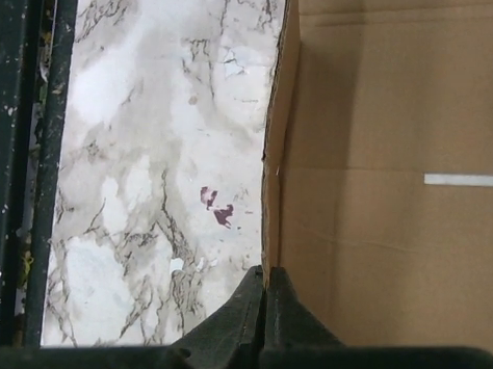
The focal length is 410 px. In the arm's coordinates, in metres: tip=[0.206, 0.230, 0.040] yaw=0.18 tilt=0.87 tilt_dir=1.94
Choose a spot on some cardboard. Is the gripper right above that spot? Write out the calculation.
Cardboard: pixel (440, 72)
Where the gripper would land: (288, 267)
Gap right in the picture ≈ 0.063 m
Gap up in the picture ≈ 0.077 m
Picture right, in the arm's axes = (cos(yaw), sin(yaw)) = (cos(0.18), sin(0.18)) = (0.984, 0.179)
Picture up, in the arm's axes = (-sin(yaw), cos(yaw)) = (-0.179, 0.984)
Move = gap right * picture right + gap up * picture up = 0.063 * (0.984, 0.179) + 0.077 * (-0.179, 0.984) = (0.048, 0.087) m
Goal = tip + move = (0.206, 0.230) + (0.048, 0.087) = (0.254, 0.317) m
Distance to move = sqrt(0.048^2 + 0.087^2) = 0.099 m
Lined up (within 0.02 m)? 0.099 >= 0.02, so no
